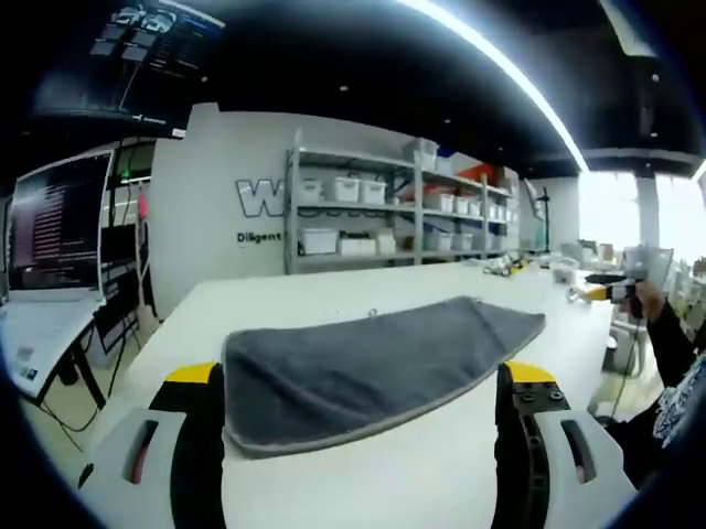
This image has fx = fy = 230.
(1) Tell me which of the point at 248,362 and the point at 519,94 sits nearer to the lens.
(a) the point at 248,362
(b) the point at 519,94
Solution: a
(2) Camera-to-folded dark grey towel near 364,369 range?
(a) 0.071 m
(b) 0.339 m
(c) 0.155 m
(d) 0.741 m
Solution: b
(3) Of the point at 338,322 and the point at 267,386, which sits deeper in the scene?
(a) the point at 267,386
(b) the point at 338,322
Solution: b
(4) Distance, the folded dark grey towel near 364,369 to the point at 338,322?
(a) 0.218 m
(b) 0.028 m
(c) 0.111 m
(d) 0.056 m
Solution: a
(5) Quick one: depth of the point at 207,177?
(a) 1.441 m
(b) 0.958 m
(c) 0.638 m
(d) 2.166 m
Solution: d
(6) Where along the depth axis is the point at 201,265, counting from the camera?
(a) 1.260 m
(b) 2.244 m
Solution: b
